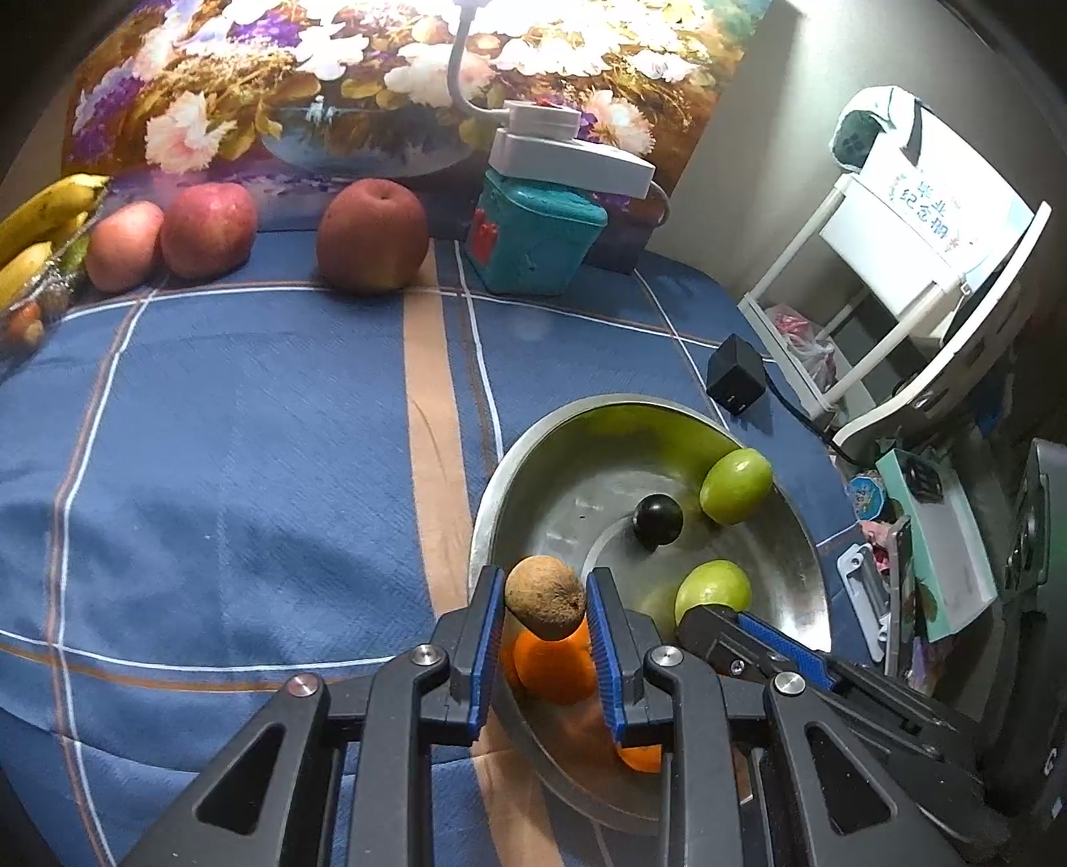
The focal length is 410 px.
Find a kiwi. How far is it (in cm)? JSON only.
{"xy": [542, 591], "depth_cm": 11.3}
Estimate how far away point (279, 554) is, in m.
0.142
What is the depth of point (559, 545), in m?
0.201
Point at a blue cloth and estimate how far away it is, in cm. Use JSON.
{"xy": [209, 498], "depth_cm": 13.8}
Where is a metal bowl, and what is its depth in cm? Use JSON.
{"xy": [565, 492], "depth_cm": 21.4}
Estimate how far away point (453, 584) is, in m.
0.168
